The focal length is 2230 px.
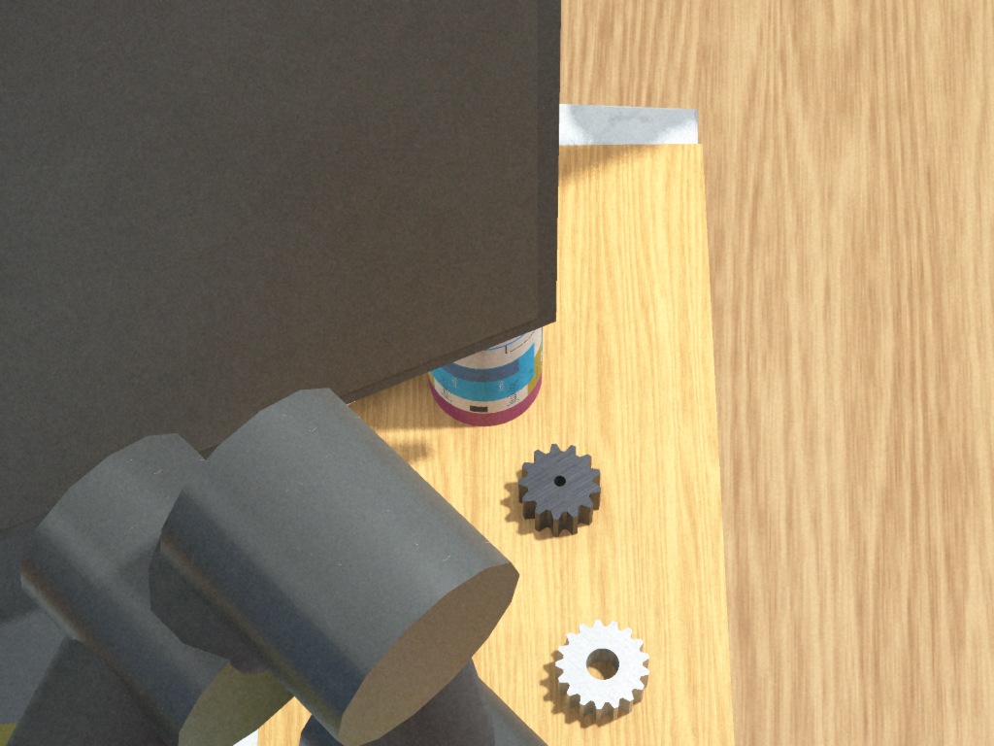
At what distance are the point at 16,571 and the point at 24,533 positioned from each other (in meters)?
0.019

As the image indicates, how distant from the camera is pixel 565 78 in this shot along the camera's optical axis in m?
1.890

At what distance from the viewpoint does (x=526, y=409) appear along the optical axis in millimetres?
1082

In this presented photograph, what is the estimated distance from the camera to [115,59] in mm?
677

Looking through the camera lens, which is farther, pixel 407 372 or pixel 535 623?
pixel 535 623

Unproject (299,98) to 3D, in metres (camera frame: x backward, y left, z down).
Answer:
(-0.735, 0.065, -0.090)

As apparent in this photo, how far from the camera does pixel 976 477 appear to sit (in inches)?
67.72

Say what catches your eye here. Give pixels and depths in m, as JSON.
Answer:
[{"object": "gear", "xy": [607, 651], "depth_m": 1.012}]

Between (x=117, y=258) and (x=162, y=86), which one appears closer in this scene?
(x=162, y=86)

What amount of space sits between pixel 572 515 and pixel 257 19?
15.82 inches

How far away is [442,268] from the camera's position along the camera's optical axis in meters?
0.875

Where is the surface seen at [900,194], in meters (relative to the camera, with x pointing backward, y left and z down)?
(-1.834, -0.331, -0.146)

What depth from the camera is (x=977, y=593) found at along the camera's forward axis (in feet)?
5.504

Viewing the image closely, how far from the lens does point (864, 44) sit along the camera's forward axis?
1.901 meters

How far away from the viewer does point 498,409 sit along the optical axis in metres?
1.064

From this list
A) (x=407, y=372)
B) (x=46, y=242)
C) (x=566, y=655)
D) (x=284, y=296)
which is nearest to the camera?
(x=46, y=242)

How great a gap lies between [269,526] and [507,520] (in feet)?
1.569
